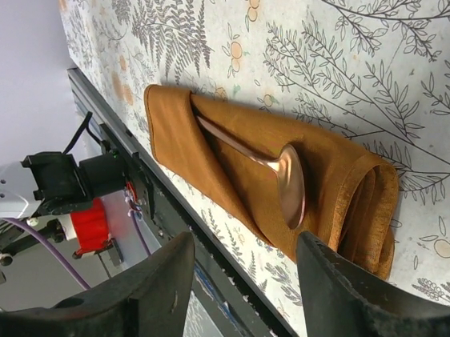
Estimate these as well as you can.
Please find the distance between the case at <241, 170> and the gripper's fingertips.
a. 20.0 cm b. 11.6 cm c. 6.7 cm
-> b. 11.6 cm
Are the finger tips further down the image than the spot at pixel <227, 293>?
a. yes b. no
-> b. no
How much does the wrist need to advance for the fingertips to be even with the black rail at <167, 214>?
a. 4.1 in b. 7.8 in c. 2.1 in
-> b. 7.8 in
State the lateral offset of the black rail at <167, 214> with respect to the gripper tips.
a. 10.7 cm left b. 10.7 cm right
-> a. 10.7 cm left
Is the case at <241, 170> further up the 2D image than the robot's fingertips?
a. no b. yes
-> b. yes
